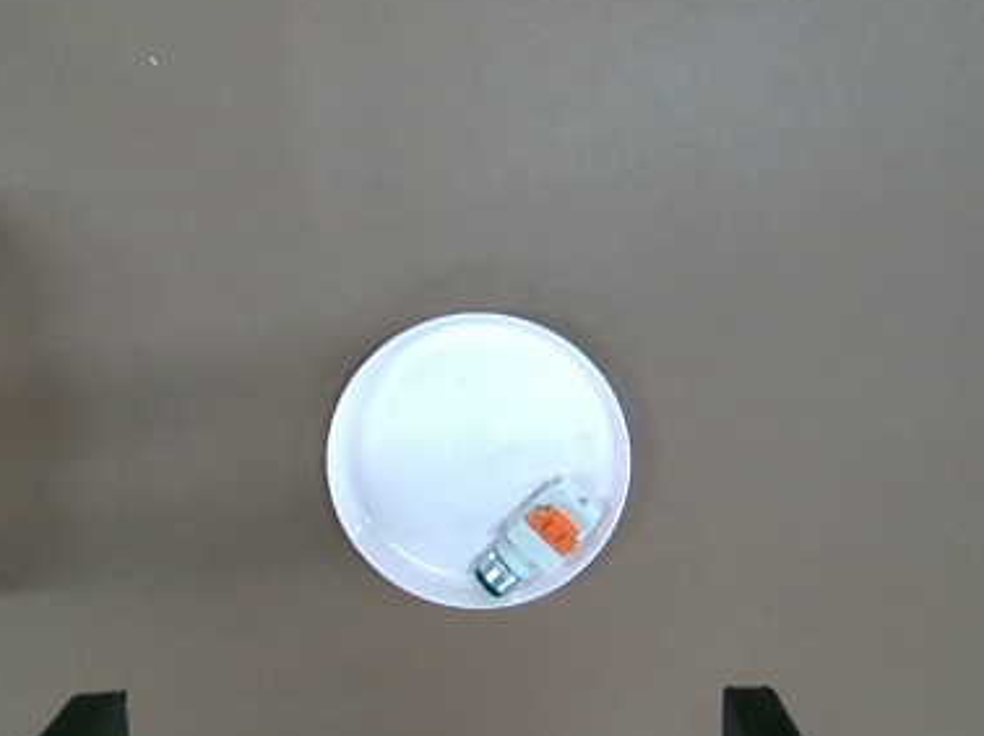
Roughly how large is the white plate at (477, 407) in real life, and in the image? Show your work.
Actual size ≈ 18.3 cm
Edges: (329, 461), (628, 461)
Apparent size = 628 - 329 = 299 px
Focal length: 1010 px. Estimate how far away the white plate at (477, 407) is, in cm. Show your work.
Depth = focal length · actual size / apparent size = 1010 · 18.3 / 299 = 61.8 cm
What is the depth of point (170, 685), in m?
0.654
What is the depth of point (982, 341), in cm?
61.7
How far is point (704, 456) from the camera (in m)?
0.629
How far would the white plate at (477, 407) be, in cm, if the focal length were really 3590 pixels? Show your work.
Depth = focal length · actual size / apparent size = 3590 · 18.3 / 299 = 219.7 cm
